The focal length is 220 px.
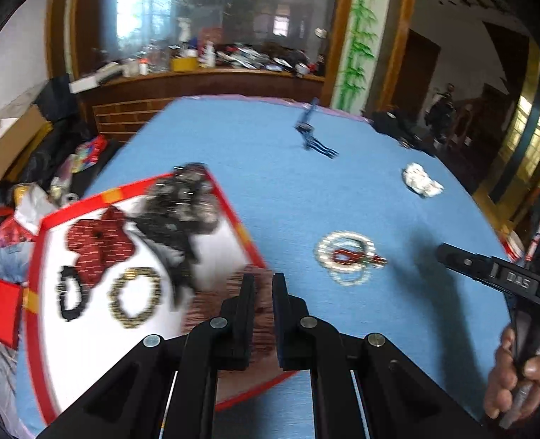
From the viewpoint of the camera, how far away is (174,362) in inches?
2.43

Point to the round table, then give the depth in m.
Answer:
(408, 305), 0.201 m

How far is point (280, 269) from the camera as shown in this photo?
0.221 m

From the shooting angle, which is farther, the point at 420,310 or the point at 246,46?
the point at 246,46

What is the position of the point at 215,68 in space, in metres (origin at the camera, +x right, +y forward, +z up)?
(-0.196, 0.644, 0.556)

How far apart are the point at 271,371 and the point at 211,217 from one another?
0.533ft

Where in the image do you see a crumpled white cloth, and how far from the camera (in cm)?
(422, 181), 35.1 cm

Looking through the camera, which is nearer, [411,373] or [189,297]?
[411,373]

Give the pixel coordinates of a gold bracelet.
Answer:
[135,297]

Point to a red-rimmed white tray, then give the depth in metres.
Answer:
[160,347], 0.061 metres

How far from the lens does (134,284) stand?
0.571 ft

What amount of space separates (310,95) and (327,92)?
75mm

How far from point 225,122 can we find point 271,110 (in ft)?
0.520

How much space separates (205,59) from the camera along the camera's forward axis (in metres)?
0.643

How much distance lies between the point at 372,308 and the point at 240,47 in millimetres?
1000

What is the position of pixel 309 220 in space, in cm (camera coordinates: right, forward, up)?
(5.0, 27.6, -0.2)

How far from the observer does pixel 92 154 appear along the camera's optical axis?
692 mm

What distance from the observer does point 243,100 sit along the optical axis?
59.1cm

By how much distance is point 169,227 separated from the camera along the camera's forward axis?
187mm

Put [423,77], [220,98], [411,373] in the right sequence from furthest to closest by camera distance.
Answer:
[423,77] > [220,98] > [411,373]

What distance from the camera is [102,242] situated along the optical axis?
6.53 inches

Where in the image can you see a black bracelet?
(71, 295)
